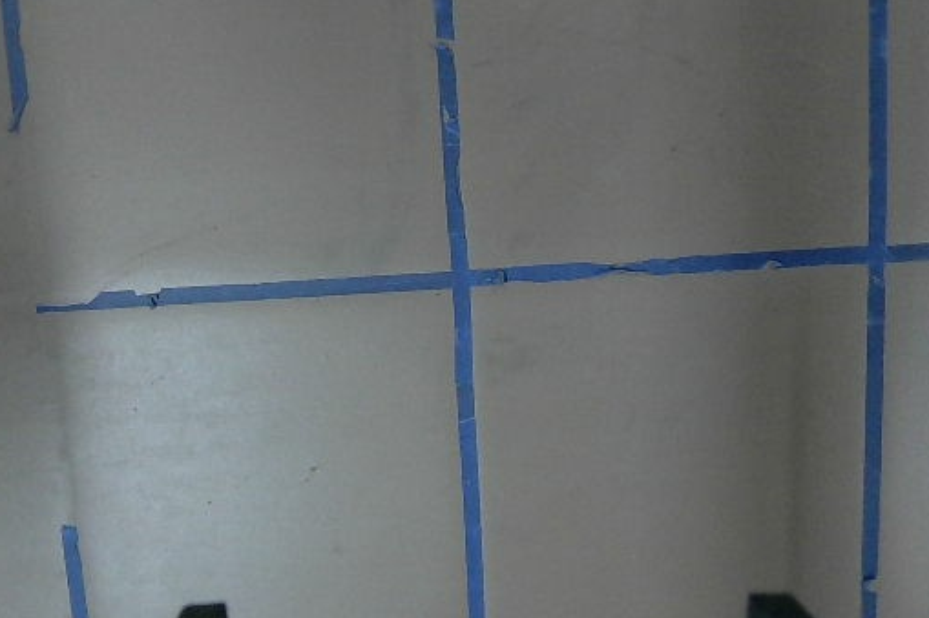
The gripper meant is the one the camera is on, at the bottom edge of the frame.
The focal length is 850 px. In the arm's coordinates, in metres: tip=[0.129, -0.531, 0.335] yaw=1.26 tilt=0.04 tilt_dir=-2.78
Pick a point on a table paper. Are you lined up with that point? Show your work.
Table paper: at (254, 456)
Going straight down, the gripper lands at: (457, 364)
Offset right in the image ≈ -0.122 m
Offset up in the image ≈ -0.054 m
Image right, in the arm's axes = (cos(yaw), sin(yaw)) = (cos(1.26), sin(1.26)) = (0.306, 0.952)
Image up, in the arm's axes = (-sin(yaw), cos(yaw)) = (-0.952, 0.306)
Move = offset right × image right + offset up × image up = -0.122 × (0.306, 0.952) + (-0.054) × (-0.952, 0.306) = (0.014, -0.133) m
Goal = tip + move = (0.129, -0.531) + (0.014, -0.133) = (0.143, -0.664) m
Distance to move = √(0.014² + (-0.133)²) = 0.134 m
Lined up (within 0.02 m)? 0.134 ≥ 0.02, so no
